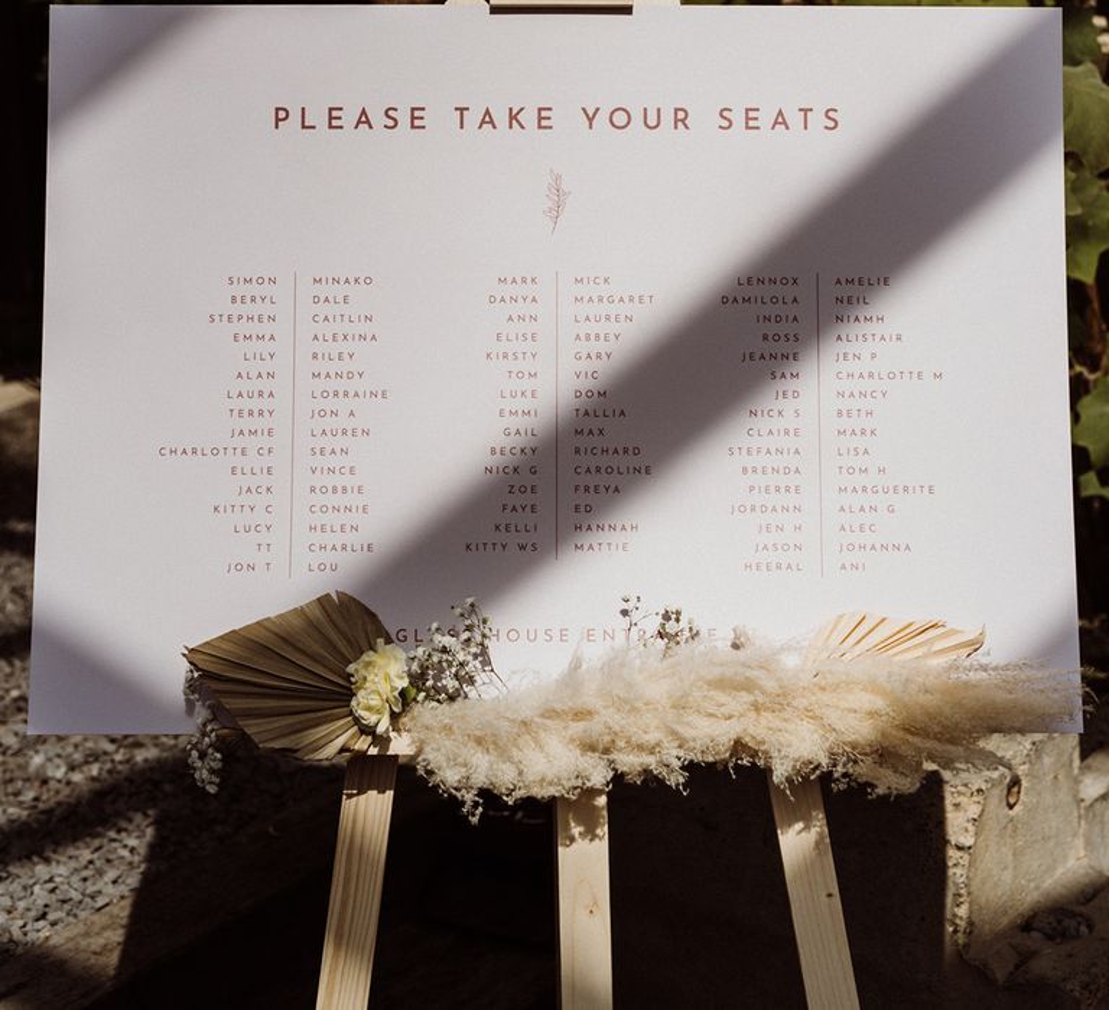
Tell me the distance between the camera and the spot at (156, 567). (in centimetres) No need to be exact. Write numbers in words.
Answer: one hundred twenty-seven centimetres
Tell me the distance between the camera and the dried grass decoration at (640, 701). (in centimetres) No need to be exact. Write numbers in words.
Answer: one hundred nineteen centimetres
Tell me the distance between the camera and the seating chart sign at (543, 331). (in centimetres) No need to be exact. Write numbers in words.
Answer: one hundred twenty-nine centimetres
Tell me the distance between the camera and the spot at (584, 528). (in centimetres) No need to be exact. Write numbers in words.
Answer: one hundred twenty-eight centimetres
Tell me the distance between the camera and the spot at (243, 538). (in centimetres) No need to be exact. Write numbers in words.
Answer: one hundred twenty-seven centimetres
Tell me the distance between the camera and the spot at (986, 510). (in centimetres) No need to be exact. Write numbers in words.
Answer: one hundred twenty-eight centimetres
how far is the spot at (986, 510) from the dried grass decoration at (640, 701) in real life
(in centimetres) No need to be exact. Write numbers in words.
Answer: thirty-four centimetres
